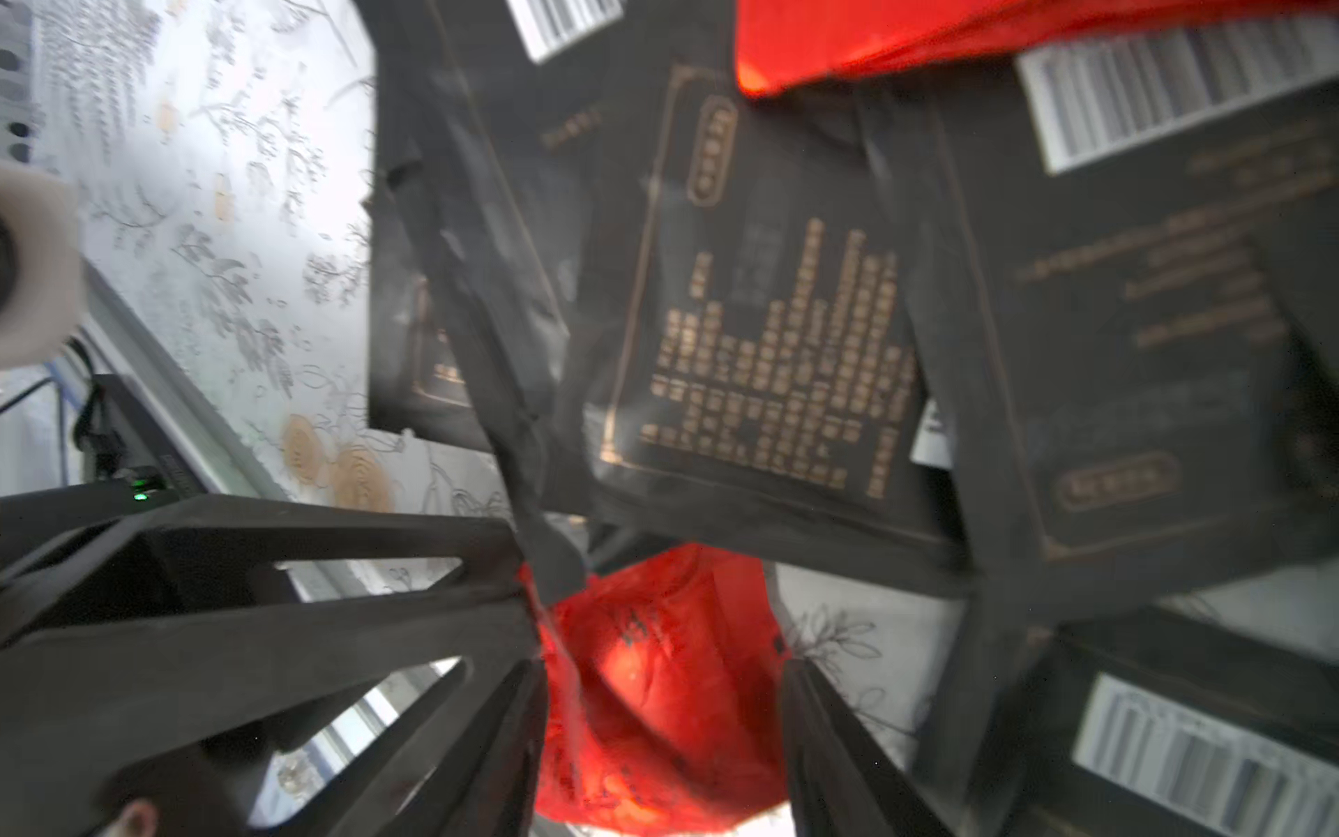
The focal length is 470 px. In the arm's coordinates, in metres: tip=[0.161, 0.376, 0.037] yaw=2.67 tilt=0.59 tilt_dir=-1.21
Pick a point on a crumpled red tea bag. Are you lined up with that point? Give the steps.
Crumpled red tea bag: at (651, 695)
Spot straight below the gripper: (683, 665)
Offset right in the picture ≈ -0.006 m
Offset up in the picture ≈ -0.008 m
Picture right, in the arm's axes = (cos(yaw), sin(yaw)) = (cos(2.67), sin(2.67)) = (-0.891, 0.454)
Picture up, in the arm's axes = (-sin(yaw), cos(yaw)) = (-0.454, -0.891)
Move = offset right × picture right + offset up × picture up = -0.006 × (-0.891, 0.454) + (-0.008) × (-0.454, -0.891) = (0.009, 0.004) m
New position = tip + move = (0.161, 0.376) + (0.009, 0.004) = (0.170, 0.380) m
Distance to move = √(0.009² + 0.004²) = 0.010 m
Lined up (within 0.02 m)? 0.010 < 0.02, so yes
